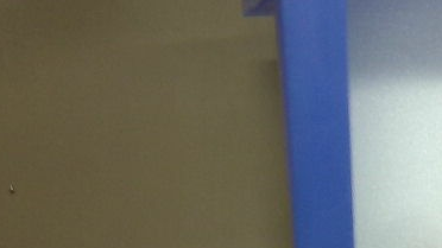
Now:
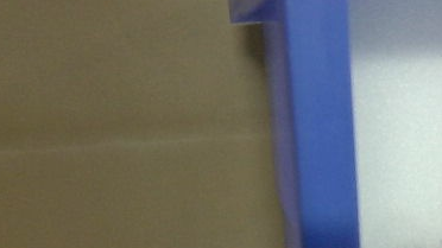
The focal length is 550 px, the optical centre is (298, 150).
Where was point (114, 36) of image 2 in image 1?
out of view
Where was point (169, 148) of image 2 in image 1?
out of view
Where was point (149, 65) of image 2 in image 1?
out of view
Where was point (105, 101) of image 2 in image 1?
out of view
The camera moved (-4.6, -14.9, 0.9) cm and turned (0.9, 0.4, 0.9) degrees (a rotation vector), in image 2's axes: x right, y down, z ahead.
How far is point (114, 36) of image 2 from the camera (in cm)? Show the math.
In image 1: out of view, so can't triangulate
Depth ≈ 24.7 cm
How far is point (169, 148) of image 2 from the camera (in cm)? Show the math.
In image 1: out of view, so can't triangulate
Depth ≈ 25.8 cm
